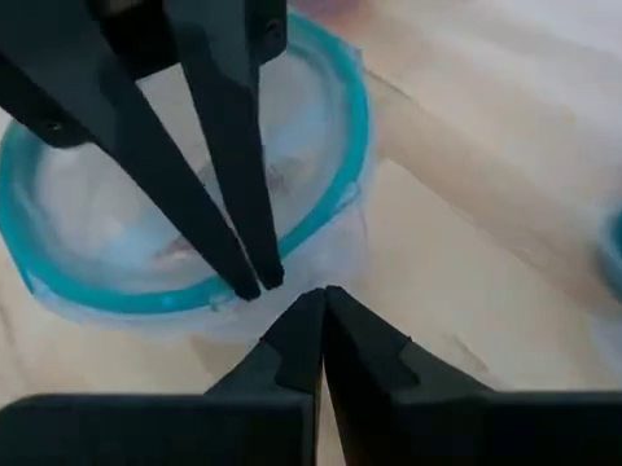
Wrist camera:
Would you say pixel (x=421, y=264) sits under 35cm away from the camera?
=> Yes.
Camera-to-pixel (x=403, y=359) range? [cm]
=> 6.8cm.
What distance is pixel (x=333, y=425) from the camera at? [cm]
=> 15.9cm.
How much is the distance from pixel (x=564, y=139) to pixel (x=201, y=224)? [cm]
=> 19.0cm.
Length of the straight line joining pixel (x=218, y=111) and pixel (x=403, y=359)? [cm]
=> 7.0cm.
Length of the straight line joining pixel (x=421, y=264) and pixel (x=333, y=425)? [cm]
=> 7.7cm.
